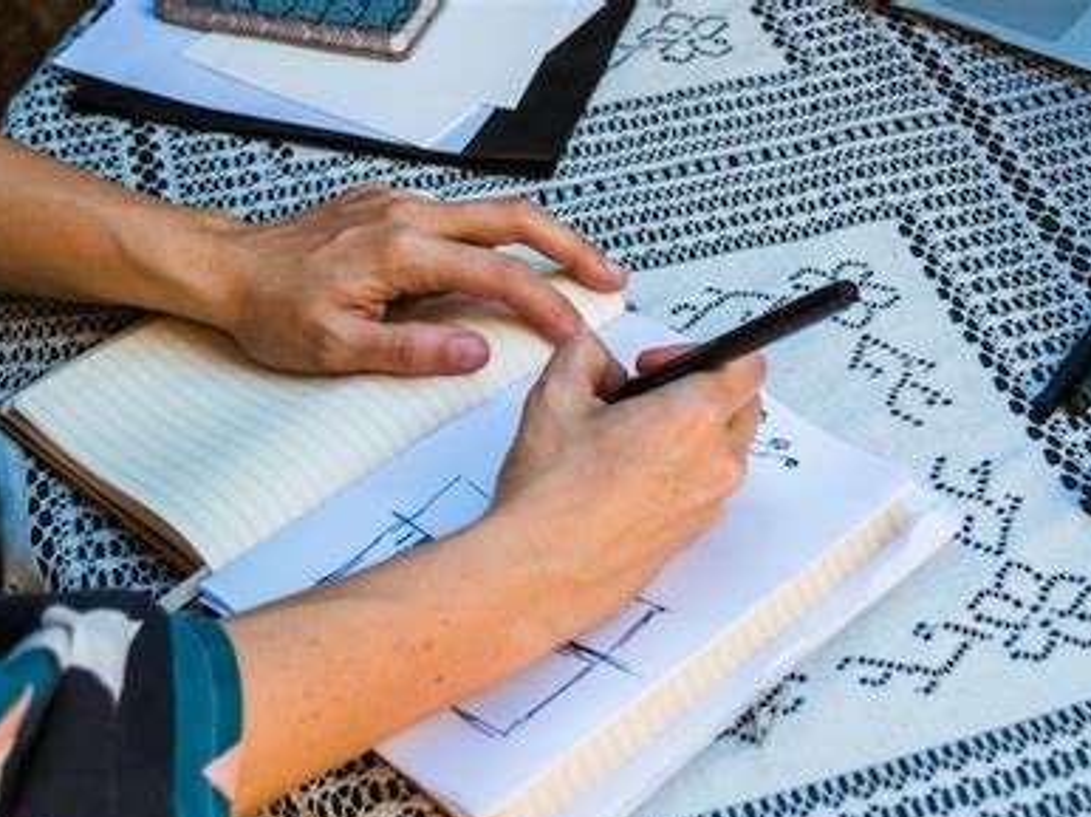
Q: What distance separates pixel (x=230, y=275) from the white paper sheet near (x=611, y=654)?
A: Approx. 248 millimeters
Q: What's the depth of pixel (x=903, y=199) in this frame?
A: Approx. 1136 millimeters
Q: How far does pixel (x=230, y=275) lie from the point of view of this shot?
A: Approx. 1054 millimeters
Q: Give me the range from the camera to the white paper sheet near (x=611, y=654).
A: Approx. 925 millimeters
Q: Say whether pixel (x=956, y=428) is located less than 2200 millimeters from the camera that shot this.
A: Yes
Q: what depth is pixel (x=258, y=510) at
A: Approx. 975 millimeters
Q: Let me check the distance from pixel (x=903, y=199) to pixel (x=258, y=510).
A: Approx. 330 millimeters
